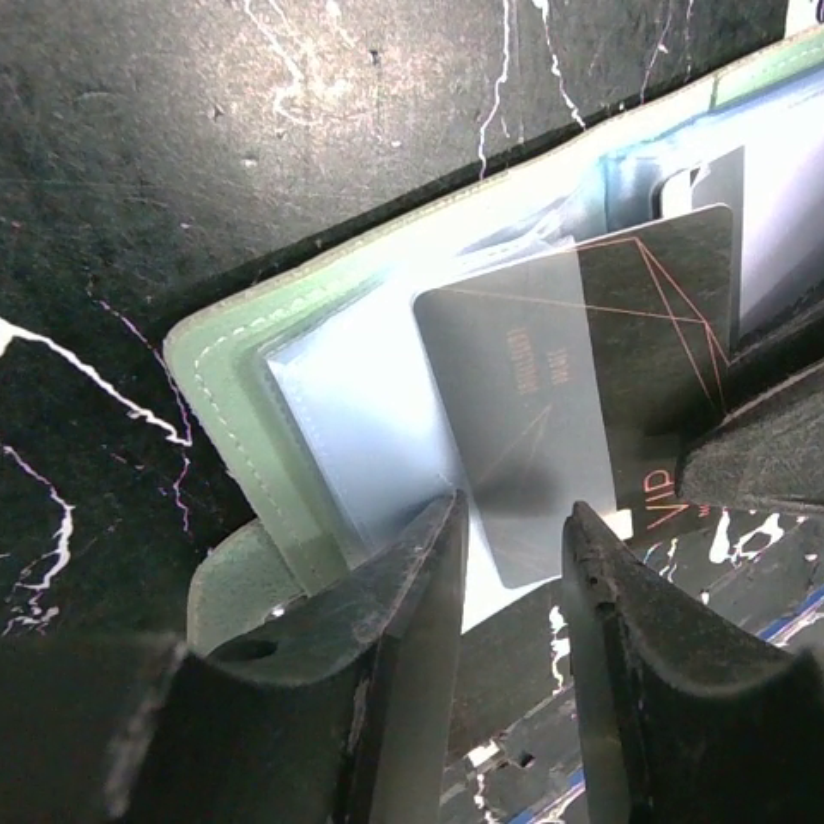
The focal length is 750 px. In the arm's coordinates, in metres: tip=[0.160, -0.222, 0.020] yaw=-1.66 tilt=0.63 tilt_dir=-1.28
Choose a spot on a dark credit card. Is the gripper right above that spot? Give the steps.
Dark credit card: pixel (629, 344)
Going straight down, the gripper lands at: (506, 507)
Offset right in the picture ≈ 0.025 m
Offset up in the picture ≈ 0.031 m
Picture right, in the arm's axes = (cos(yaw), sin(yaw)) = (cos(-1.66), sin(-1.66)) = (-0.089, -0.996)
Picture up, in the arm's axes = (-sin(yaw), cos(yaw)) = (0.996, -0.089)
Move = offset right × picture right + offset up × picture up = 0.025 × (-0.089, -0.996) + 0.031 × (0.996, -0.089) = (0.029, -0.028) m
Goal = tip + move = (0.160, -0.222) + (0.029, -0.028) = (0.189, -0.250) m
Length of the move = √(0.029² + (-0.028)²) = 0.040 m
Lined up (within 0.02 m)? 0.040 ≥ 0.02, so no
